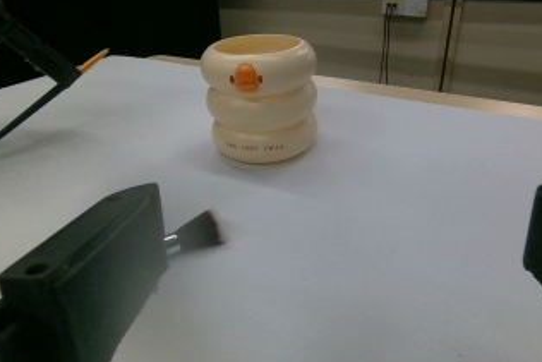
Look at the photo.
Does the width of the cream ribbed holder exceed 6.8cm?
Answer: yes
Please give distance of the cream ribbed holder at <258, 66> from the brush at <198, 235>. (Unit: centimeters) A rough figure will do. Tell me briefly.
Answer: Close to 14cm.
